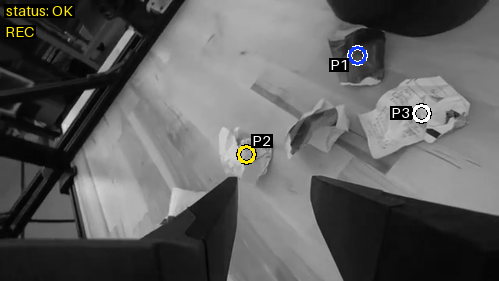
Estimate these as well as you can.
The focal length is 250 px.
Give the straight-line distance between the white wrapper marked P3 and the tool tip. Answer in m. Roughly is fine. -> 0.17
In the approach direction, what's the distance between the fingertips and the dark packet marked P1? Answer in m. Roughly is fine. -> 0.16
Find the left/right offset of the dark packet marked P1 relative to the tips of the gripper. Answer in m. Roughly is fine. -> right: 0.09
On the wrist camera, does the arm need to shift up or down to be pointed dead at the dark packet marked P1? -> up
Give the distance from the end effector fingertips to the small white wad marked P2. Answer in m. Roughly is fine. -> 0.16
